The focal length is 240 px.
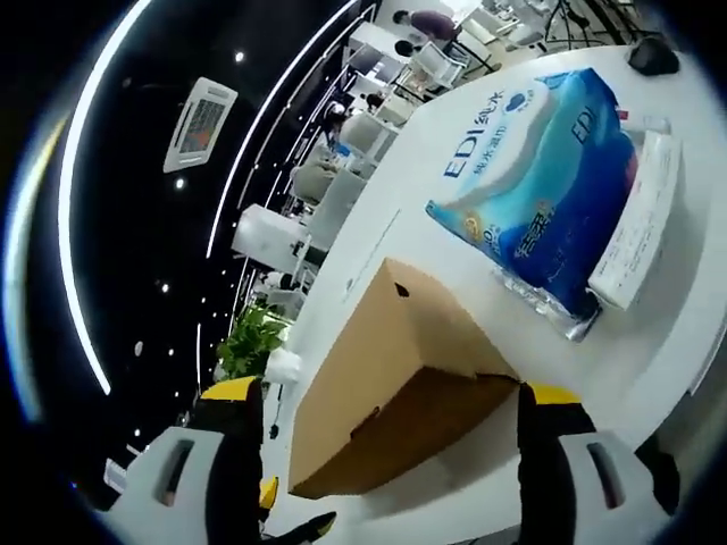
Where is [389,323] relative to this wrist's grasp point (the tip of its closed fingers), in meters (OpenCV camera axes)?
(-0.007, -0.025, 0.034)

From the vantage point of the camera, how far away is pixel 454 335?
0.162 metres

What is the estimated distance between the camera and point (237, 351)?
712 millimetres

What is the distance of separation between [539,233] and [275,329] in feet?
2.938

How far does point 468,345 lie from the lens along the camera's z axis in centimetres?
16.0

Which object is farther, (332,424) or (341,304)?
(341,304)

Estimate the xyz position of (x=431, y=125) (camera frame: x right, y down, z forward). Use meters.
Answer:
(0.147, -0.467, 0.613)

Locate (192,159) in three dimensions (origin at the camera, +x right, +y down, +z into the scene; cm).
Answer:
(-206.3, -129.2, 173.6)

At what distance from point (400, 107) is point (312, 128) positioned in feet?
7.376

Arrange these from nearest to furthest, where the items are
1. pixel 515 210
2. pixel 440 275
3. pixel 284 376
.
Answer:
pixel 515 210 → pixel 440 275 → pixel 284 376

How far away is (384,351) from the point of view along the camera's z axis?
0.491 feet

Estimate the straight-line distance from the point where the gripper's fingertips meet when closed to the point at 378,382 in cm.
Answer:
1.8

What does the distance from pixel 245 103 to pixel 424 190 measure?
12.815 feet

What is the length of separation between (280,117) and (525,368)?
18.866 feet

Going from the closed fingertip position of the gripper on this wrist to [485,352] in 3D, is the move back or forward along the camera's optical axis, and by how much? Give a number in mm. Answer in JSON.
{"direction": "forward", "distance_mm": 39}

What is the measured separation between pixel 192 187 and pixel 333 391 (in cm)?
383.1

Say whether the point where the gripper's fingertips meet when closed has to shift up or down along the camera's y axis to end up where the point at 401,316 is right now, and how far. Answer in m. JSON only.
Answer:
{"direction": "up", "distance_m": 0.032}

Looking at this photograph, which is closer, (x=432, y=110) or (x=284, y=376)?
(x=432, y=110)

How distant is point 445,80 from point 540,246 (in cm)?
303.7

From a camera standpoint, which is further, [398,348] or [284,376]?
[284,376]

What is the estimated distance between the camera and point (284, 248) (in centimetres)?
537.6

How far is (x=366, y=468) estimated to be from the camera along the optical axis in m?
0.169

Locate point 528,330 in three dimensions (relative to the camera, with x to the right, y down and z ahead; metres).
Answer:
(0.122, 0.044, 0.170)

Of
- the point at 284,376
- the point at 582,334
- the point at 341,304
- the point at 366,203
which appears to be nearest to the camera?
the point at 582,334

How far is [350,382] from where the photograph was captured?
0.578 ft

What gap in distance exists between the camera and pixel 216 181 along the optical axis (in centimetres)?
305.5

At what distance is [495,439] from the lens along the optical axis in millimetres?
147
